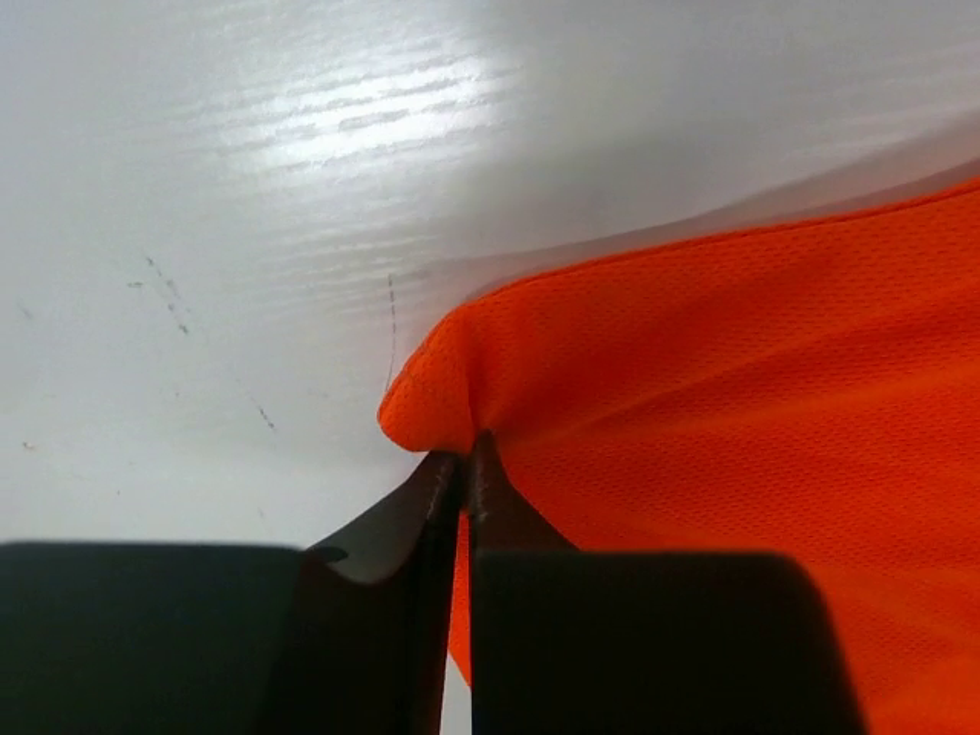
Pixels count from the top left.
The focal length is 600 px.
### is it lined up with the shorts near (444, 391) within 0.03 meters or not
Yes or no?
yes

